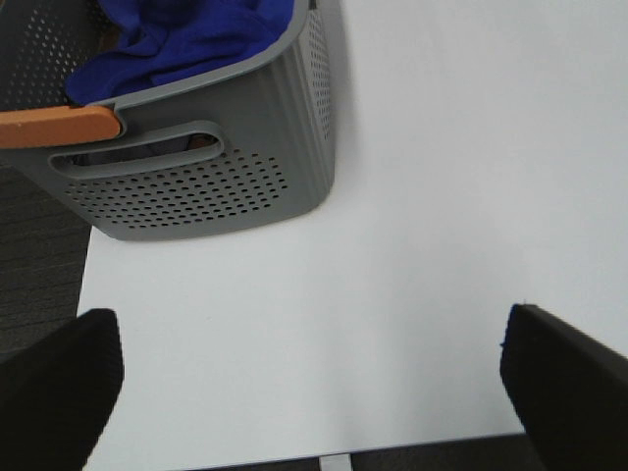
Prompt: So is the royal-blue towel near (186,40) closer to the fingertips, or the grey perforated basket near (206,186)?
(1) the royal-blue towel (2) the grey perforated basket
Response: 2

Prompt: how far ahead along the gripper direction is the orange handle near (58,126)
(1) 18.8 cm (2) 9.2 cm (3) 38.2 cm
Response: 1

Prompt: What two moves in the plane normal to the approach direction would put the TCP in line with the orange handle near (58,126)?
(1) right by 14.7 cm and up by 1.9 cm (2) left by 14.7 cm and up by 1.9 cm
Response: 2

